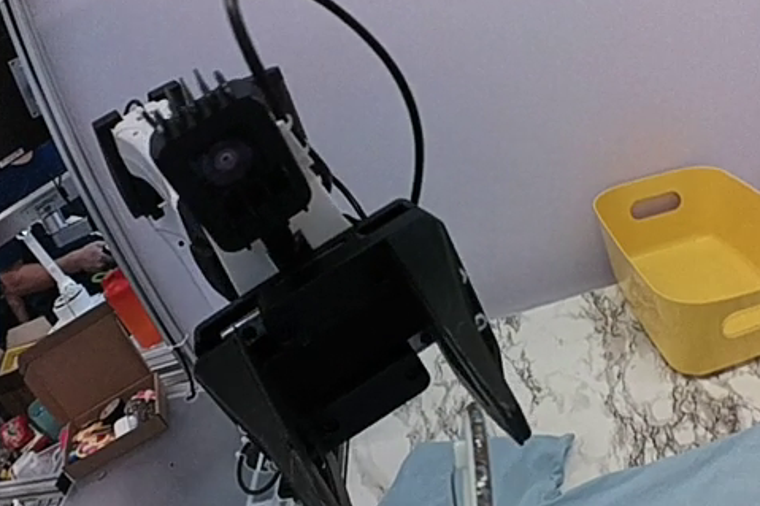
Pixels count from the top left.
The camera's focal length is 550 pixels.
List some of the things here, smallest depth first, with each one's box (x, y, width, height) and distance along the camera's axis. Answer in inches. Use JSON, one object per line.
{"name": "cardboard box", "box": [19, 303, 148, 176], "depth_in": 30.0}
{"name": "orange bottle", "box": [103, 270, 60, 81], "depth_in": 36.4}

